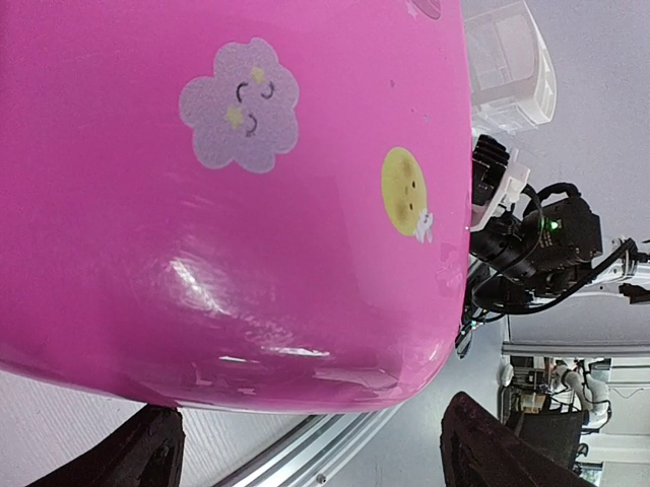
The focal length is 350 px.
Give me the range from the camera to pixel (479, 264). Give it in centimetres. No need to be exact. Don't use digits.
Seventy centimetres.
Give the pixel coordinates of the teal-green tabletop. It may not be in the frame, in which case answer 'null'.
null
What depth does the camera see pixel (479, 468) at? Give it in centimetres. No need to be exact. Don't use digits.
Seven centimetres.
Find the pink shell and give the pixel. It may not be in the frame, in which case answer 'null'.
(254, 203)
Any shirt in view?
Nope.
